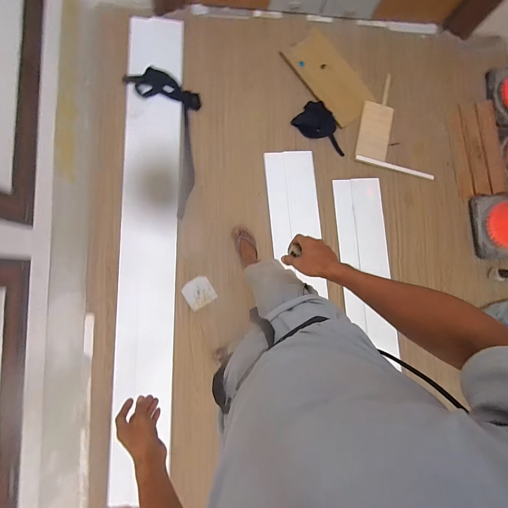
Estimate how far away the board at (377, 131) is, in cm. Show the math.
Edge pixels: (379, 103), (370, 159)
Real span ≈ 30.9 cm
Apparent span = √((379 − 370)² + (159 − 103)²) = 57 px
Focal length ≈ 270 px
Distance = focal length × real span ÷ apparent span = 270 × 30.9 ÷ 57 = 146.4 cm
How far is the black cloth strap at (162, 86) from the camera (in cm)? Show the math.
Edge pixels: (123, 76), (201, 106)
Real span ≈ 44.4 cm
Apparent span = √((201 − 123)² + (106 − 76)²) = 84 px
Distance = focal length × real span ÷ apparent span = 270 × 44.4 ÷ 84 = 142.7 cm
